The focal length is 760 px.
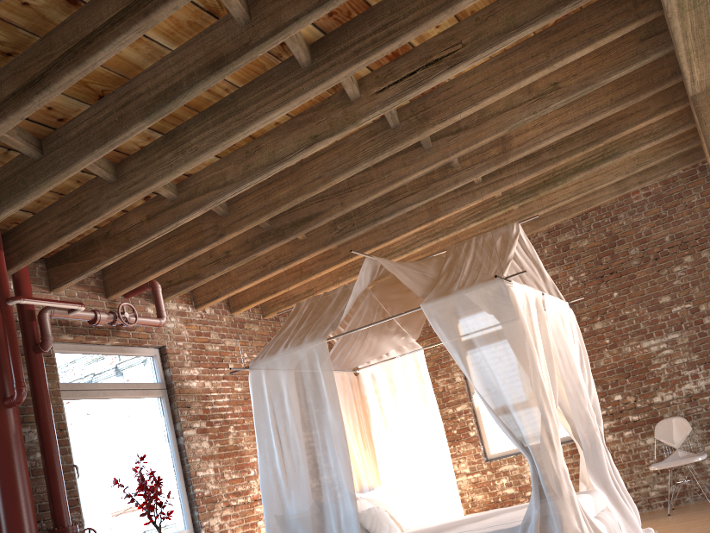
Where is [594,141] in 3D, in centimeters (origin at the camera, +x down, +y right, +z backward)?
(-107, 207, -668)

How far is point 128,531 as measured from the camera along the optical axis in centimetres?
620

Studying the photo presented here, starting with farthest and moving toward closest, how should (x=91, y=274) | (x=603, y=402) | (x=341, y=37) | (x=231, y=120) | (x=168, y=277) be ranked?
(x=603, y=402), (x=168, y=277), (x=91, y=274), (x=231, y=120), (x=341, y=37)

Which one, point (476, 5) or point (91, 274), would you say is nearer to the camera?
point (476, 5)

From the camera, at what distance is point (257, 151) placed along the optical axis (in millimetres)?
5460

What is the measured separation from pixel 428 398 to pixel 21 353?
3.57 meters

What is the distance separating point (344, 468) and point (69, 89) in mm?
3048

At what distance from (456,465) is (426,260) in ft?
11.6

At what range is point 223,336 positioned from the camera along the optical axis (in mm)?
8089

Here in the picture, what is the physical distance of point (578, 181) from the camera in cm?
788

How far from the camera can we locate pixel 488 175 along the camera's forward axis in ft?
23.3

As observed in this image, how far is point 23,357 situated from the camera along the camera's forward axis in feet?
19.2

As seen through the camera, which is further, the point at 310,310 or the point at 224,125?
the point at 310,310

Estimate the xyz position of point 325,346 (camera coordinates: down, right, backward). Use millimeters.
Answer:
(601, -222, -5706)

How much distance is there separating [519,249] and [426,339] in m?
3.15

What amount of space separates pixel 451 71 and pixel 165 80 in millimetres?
1710

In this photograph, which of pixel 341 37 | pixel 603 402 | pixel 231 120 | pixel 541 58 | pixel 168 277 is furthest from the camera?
pixel 603 402

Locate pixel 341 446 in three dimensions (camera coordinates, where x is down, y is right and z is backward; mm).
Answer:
(1318, -95, -5488)

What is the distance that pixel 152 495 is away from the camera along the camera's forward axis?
604cm

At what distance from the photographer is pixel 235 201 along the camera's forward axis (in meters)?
6.26

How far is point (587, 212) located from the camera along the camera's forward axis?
843 centimetres

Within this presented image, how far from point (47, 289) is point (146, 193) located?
5.62 ft

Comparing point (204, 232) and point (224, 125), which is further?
point (204, 232)
